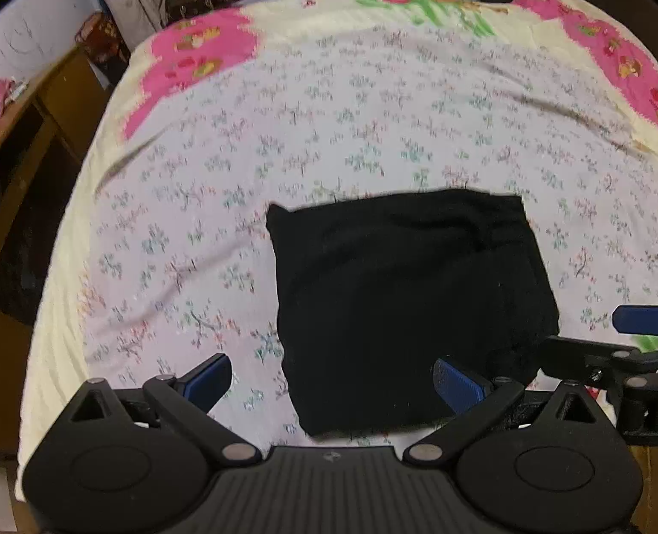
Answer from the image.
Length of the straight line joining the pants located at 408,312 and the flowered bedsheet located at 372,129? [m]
0.284 metres.
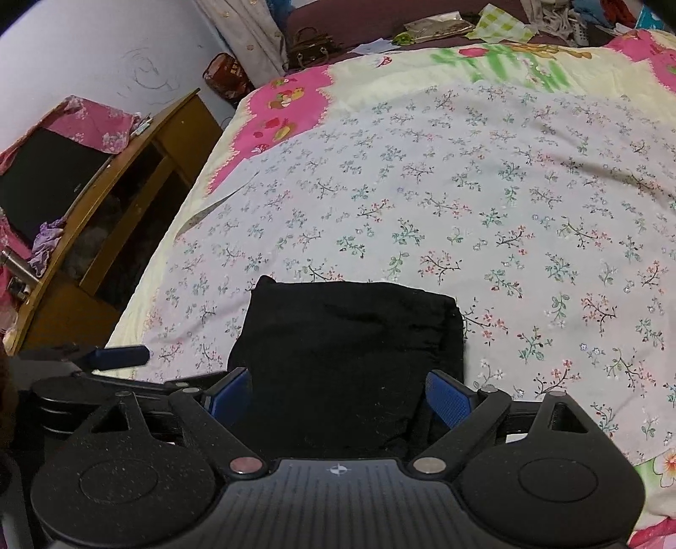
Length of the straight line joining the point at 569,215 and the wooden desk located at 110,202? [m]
1.222 metres.
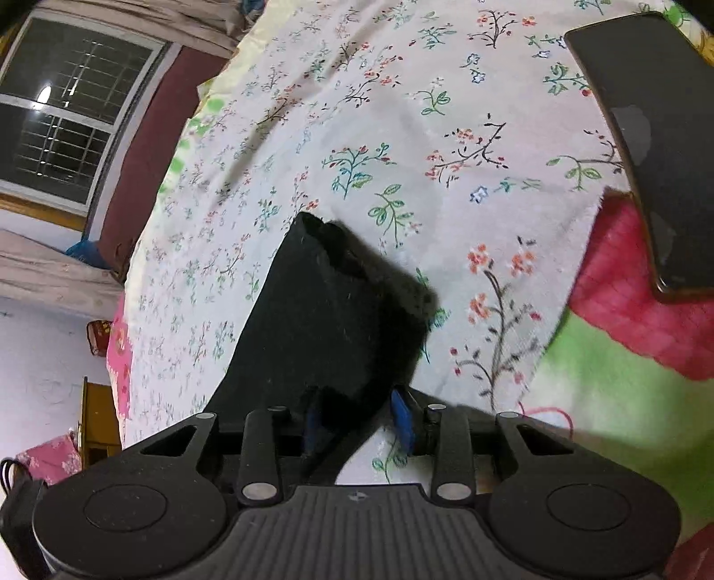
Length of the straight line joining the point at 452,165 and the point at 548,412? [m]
0.113 metres.
